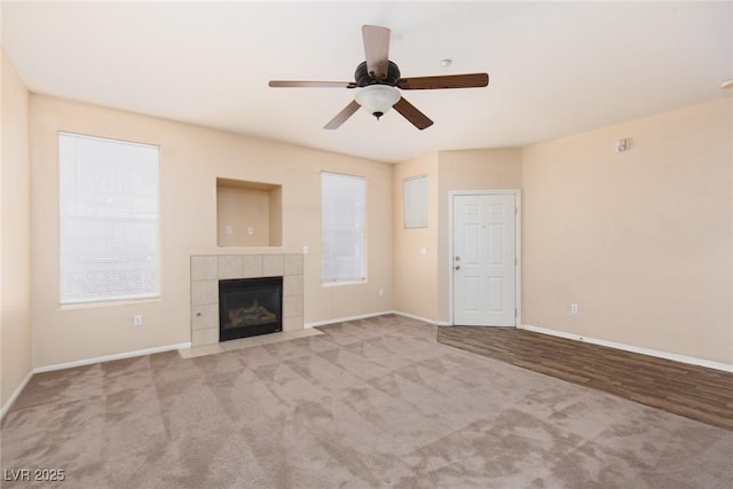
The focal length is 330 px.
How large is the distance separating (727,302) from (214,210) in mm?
5929

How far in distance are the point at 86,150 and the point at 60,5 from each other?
6.37 ft

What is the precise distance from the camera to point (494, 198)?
17.4 feet

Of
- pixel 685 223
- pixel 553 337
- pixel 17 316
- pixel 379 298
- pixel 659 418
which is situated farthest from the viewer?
pixel 379 298

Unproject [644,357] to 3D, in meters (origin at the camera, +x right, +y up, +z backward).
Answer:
(3.18, -1.30, -3.80)

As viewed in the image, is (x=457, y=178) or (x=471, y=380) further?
(x=457, y=178)

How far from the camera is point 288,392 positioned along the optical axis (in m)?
2.93

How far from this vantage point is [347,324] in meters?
5.38

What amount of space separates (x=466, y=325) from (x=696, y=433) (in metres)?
3.11

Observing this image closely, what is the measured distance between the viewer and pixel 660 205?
12.6ft

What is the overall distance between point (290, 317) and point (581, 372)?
373 cm

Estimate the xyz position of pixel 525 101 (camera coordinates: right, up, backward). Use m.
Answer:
(1.67, 1.50, -3.49)

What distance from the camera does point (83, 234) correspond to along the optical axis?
362cm

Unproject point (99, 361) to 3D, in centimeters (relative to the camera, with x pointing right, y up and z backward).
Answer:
(-292, -128, -363)

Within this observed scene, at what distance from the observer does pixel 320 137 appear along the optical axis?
15.5 ft

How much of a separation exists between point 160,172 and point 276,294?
2211 millimetres

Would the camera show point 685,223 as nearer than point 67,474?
No

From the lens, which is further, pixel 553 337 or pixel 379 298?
pixel 379 298

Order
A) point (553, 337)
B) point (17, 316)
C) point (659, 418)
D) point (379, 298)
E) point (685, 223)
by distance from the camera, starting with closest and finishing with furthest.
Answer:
point (659, 418)
point (17, 316)
point (685, 223)
point (553, 337)
point (379, 298)

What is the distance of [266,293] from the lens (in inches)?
194

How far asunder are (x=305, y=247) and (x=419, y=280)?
206 centimetres

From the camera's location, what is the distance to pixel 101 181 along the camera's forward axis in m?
3.73

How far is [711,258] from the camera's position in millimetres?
3537
